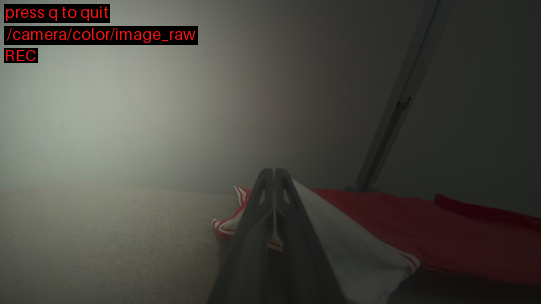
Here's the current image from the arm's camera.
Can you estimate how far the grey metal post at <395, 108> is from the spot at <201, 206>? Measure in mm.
Roughly 556 millimeters in a straight line.
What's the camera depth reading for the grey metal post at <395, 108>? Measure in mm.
583 millimeters from the camera.
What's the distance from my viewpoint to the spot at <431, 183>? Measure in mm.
That's 700 millimeters.
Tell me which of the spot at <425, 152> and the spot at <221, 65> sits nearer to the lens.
The spot at <221, 65> is closest.
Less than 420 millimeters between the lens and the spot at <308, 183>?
no
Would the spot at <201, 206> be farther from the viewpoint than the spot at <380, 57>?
no
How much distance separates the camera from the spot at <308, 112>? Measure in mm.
Roughly 555 millimeters from the viewpoint.
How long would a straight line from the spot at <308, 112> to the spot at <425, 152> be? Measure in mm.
That's roughly 391 millimeters.
